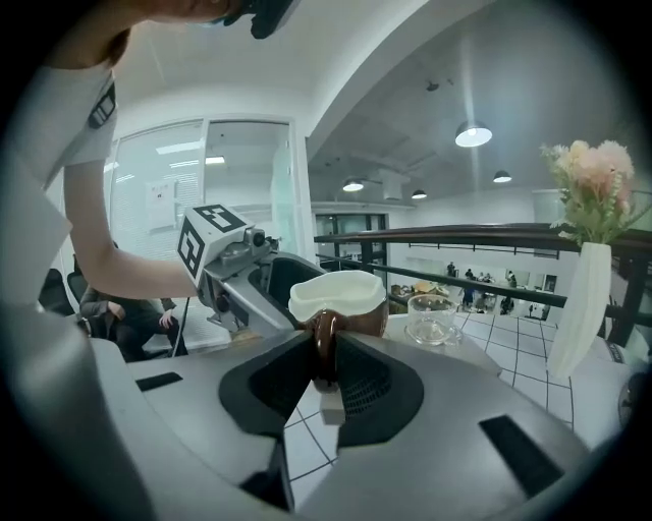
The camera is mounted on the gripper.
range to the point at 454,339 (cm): 18.7
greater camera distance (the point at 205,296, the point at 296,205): point at 296,205
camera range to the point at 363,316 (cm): 11.9
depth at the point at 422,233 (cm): 63.8
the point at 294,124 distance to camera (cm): 139.1
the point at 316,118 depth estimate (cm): 126.3
